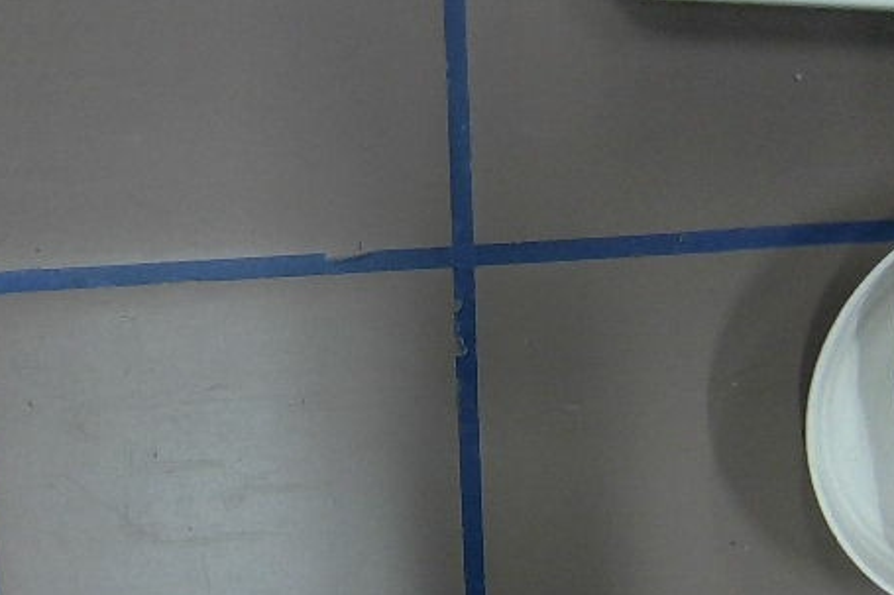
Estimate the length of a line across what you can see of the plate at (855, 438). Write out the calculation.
Physical span ≈ 15.6 cm
Edges: (893, 252), (893, 594)
Span in the image = 594 − 252 = 342 px
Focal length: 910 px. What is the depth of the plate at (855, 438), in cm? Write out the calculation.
Distance = focal length × physical span / span in the image = 910 × 15.6 / 342 = 41.5 cm
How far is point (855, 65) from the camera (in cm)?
41.0
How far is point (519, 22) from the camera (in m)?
0.407
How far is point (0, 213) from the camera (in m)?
0.421
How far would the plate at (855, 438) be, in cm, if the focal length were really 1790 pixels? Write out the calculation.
Distance = focal length × physical span / span in the image = 1790 × 15.6 / 342 = 81.6 cm
